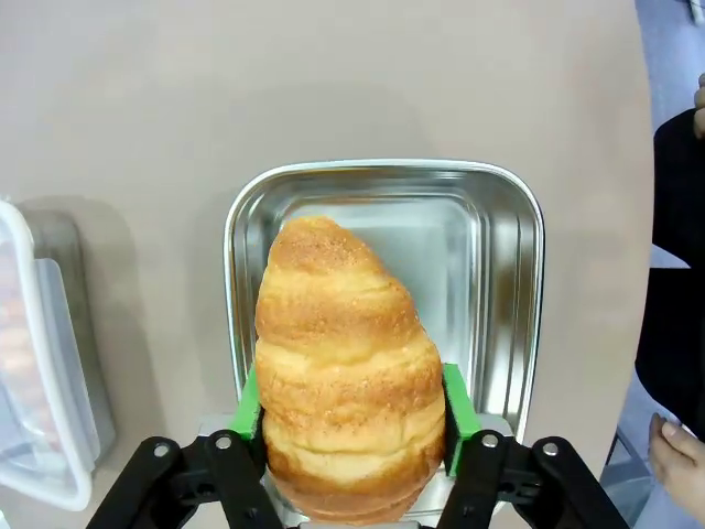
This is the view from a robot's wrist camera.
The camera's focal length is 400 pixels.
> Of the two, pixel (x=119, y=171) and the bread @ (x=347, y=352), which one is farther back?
Pixel (x=119, y=171).
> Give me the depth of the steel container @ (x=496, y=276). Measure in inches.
About 7 inches.
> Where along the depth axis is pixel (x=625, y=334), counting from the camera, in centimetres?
About 21 centimetres.
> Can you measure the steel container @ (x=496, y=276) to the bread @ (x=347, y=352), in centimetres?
About 12 centimetres.
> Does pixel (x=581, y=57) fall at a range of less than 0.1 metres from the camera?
Nope.
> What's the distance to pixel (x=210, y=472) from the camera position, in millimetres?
About 87 millimetres.
